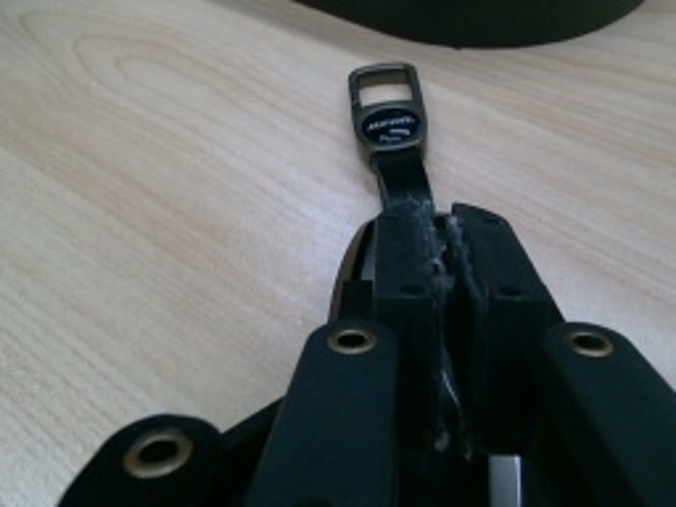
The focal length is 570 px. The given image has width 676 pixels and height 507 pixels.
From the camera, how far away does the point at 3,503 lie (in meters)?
0.118

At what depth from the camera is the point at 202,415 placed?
124mm

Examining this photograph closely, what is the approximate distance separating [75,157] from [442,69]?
113 mm

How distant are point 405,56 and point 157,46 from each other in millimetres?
84

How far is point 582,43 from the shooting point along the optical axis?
0.181 meters

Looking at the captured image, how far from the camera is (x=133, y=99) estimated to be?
7.22 inches

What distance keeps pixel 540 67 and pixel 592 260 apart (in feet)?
0.241

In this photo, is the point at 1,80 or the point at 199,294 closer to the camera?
the point at 199,294

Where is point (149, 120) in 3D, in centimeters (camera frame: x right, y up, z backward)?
(-5.6, 4.0, -17.7)

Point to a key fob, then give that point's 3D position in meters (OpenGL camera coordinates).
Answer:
(397,175), at (0.014, 0.019, -0.136)

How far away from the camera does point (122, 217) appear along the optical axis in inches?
6.17

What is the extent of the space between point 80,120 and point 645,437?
176 mm

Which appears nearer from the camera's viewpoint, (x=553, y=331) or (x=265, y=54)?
(x=553, y=331)

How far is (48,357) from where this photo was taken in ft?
0.444

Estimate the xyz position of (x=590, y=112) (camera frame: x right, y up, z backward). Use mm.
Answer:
(75, 42, -163)

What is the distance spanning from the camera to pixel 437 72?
0.587 ft

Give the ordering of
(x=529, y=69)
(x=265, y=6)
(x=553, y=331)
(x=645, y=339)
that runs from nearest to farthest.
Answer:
(x=553, y=331), (x=645, y=339), (x=529, y=69), (x=265, y=6)

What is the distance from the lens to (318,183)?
0.157m
